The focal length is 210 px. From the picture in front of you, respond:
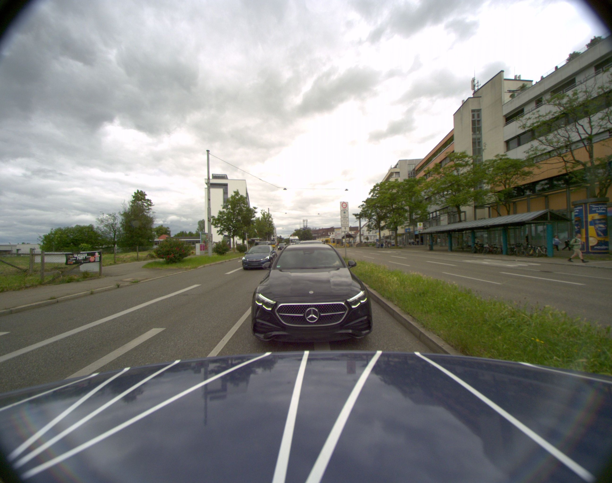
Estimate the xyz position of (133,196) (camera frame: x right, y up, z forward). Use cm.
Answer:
(-4120, 1132, 5082)

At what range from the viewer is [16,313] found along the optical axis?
18.0 feet

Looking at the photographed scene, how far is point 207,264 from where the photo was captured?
52.6 ft

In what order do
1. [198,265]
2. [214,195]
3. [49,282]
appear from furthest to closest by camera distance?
[214,195] → [198,265] → [49,282]

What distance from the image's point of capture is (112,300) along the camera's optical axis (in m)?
6.88

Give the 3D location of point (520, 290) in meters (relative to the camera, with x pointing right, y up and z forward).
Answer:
(7.30, -1.59, 7.34)

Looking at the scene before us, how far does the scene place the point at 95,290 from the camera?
803 centimetres

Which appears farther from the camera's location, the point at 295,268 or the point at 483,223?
the point at 483,223

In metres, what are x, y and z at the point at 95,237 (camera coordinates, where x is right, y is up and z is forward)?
(-39.05, 1.15, 39.53)

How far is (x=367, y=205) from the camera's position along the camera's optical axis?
45.7 meters

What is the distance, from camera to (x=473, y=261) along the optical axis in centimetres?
1726

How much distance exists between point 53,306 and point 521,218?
91.0 feet

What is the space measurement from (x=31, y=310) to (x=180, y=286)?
3789 mm

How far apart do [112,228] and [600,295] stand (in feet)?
205

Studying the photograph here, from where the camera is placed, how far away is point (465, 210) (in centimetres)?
3668

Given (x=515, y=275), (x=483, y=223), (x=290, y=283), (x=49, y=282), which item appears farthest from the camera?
(x=483, y=223)

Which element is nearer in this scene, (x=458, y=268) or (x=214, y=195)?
(x=458, y=268)

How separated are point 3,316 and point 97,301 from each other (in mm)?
1719

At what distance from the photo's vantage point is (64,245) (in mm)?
36165

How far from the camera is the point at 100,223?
44735 mm

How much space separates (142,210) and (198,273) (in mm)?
55078

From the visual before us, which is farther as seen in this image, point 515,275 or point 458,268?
point 458,268

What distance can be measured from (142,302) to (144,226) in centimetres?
5191
